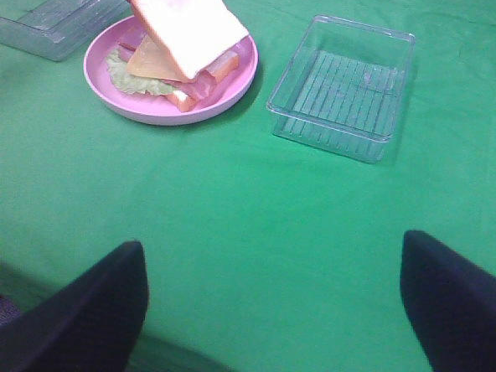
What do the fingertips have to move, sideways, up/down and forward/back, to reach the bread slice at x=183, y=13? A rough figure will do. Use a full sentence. Seen from the gripper's frame, the fingertips reach the bread slice at x=183, y=13 by moving 3 inches to the left, 2 inches up and 15 inches forward.
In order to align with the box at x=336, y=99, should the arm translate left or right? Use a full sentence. Relative to the end effector, the box at x=336, y=99 falls on the right.
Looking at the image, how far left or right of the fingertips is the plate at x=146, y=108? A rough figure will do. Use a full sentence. The side-to-side move that centers the gripper on the plate is 5 inches to the left.
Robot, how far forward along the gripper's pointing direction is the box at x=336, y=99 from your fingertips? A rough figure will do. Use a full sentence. Ignoring sideways offset, the box at x=336, y=99 is ahead of the fingertips along the gripper's axis by 16 inches.
